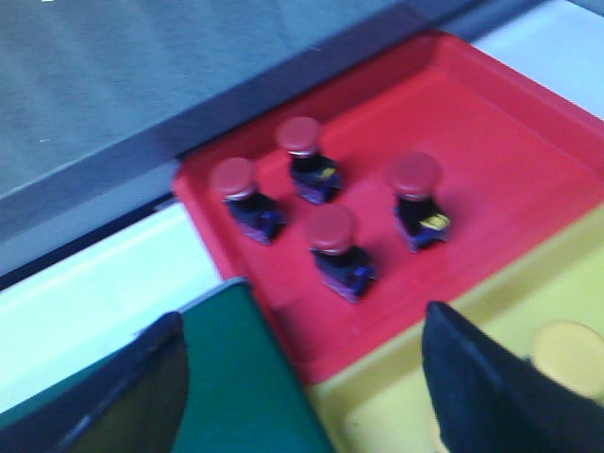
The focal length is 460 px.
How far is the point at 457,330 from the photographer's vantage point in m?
0.095

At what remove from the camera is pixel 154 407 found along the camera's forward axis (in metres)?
0.090

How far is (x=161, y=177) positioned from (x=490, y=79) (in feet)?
1.057

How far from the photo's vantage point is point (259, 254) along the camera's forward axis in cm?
40.4

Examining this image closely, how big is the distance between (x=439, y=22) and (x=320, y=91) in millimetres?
140

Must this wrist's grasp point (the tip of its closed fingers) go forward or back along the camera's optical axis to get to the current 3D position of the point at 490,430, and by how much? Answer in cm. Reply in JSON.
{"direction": "back", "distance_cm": 3.7}

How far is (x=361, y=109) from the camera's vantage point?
0.484 m

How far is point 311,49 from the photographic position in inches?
16.31

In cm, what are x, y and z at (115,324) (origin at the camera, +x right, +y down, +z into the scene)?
(-15.6, 9.2, 39.7)

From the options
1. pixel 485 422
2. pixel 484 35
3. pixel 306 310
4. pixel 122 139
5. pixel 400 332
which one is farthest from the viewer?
pixel 484 35

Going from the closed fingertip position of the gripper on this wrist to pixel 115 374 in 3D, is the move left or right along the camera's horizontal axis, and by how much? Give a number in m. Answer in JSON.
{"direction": "left", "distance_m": 0.036}

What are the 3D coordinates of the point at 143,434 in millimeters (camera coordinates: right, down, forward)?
(-28, 40, 86)

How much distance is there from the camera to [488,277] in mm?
316

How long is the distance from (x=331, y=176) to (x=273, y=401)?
0.661 ft

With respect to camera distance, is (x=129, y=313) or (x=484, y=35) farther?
(x=484, y=35)

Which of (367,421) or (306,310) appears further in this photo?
(306,310)

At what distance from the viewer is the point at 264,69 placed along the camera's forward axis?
40.7cm

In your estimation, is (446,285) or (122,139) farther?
(122,139)

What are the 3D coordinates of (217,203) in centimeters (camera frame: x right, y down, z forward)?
(-8.0, -1.2, 45.3)

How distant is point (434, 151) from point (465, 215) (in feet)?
0.256

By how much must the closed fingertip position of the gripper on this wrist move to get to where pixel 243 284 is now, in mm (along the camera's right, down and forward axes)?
(-41, 14, 195)

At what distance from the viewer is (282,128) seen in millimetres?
379

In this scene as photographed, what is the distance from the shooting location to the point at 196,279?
407mm

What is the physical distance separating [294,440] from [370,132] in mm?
306

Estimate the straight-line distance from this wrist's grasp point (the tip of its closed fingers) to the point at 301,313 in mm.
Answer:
250

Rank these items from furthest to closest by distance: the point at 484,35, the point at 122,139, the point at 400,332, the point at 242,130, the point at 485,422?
1. the point at 484,35
2. the point at 242,130
3. the point at 122,139
4. the point at 400,332
5. the point at 485,422

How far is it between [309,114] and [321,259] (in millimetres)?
180
